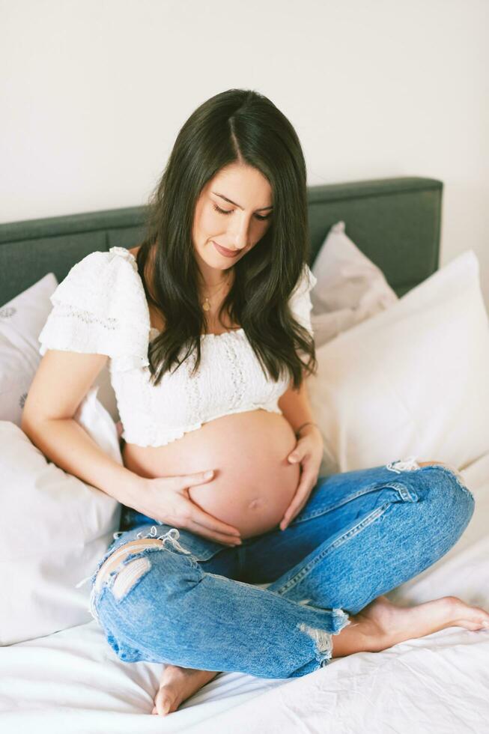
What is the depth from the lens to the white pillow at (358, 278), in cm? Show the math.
Opposite edges: (333, 225), (387, 309)
Real size parallel to the image plane ≈ 25.1 cm
Size in the image = √((387 − 333)² + (309 − 225)²) = 100 px
Focal length ≈ 780 px
Distance = focal length × real size / size in the image = 780 × 25.1 / 100 = 195.8 cm
